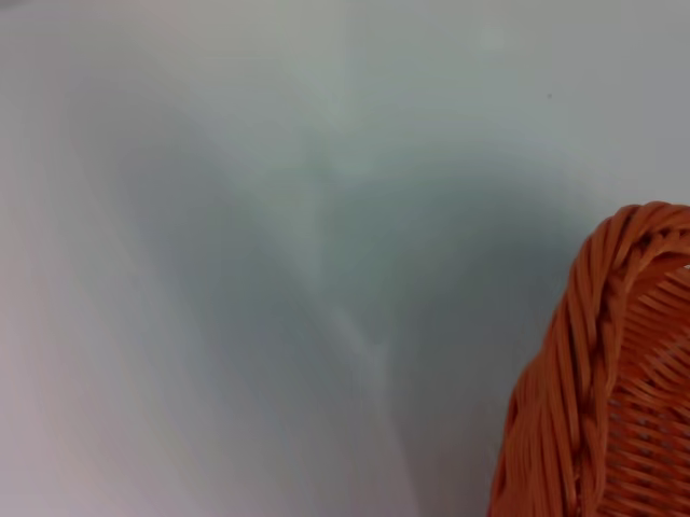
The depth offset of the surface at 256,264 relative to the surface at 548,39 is -79 mm.
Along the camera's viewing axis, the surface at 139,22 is 306 mm out.
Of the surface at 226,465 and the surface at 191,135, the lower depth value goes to the surface at 226,465.
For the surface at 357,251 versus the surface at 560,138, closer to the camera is the surface at 357,251.
